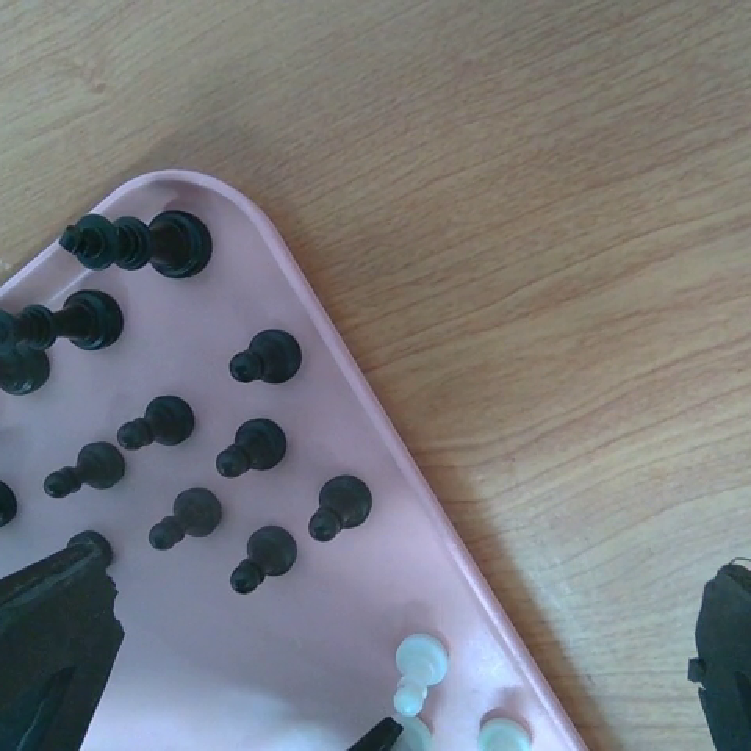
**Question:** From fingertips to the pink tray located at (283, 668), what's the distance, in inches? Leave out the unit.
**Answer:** 5.1

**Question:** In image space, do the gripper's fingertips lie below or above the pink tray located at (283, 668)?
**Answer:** Above.

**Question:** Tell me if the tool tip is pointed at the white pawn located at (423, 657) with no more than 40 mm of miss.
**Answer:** No.

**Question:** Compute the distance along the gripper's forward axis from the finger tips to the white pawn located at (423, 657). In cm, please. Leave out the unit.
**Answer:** 5.6

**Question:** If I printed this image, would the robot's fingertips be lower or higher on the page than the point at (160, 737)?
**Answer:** Higher.

